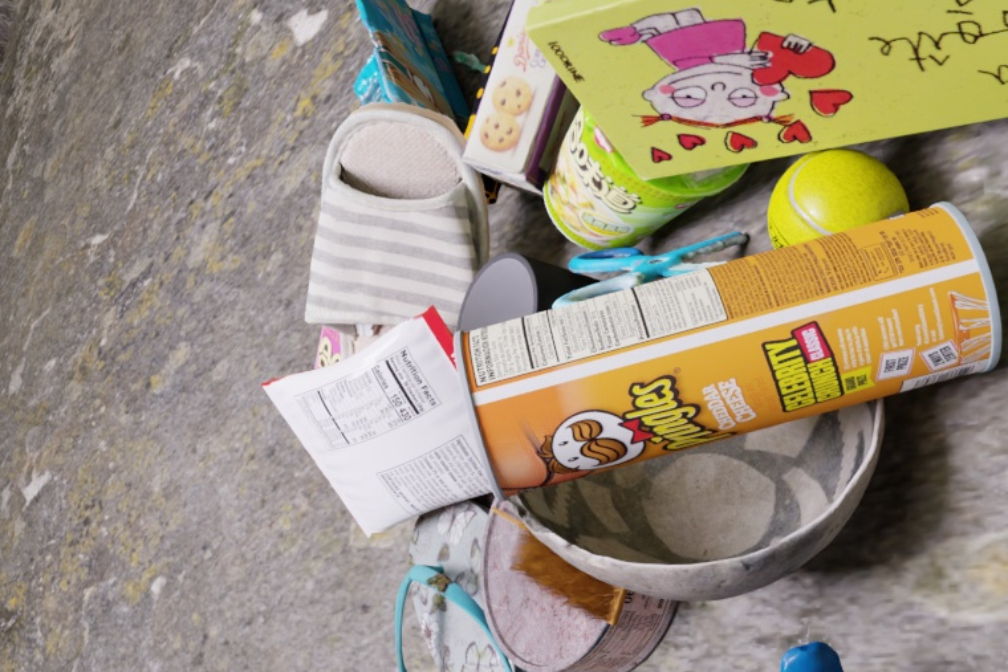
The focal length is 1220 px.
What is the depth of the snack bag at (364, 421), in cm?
77.2
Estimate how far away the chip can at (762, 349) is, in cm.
51.9
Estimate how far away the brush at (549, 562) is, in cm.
65.6
